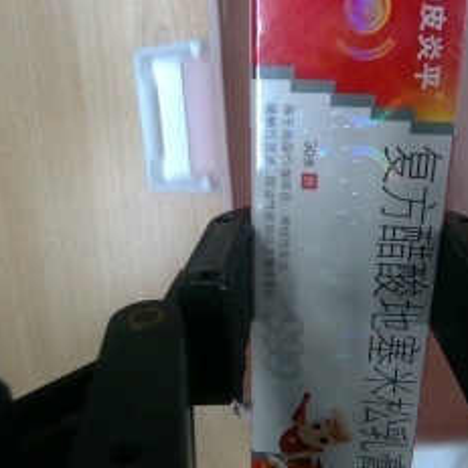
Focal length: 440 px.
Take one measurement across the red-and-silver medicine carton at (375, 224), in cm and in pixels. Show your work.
Real size ~ 3.8 cm
Opposite edges: (256, 224), (440, 224)
Apparent size = 440 - 256 = 184 px
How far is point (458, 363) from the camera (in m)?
0.083
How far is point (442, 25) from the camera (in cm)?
8.1
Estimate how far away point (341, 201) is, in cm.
9.1
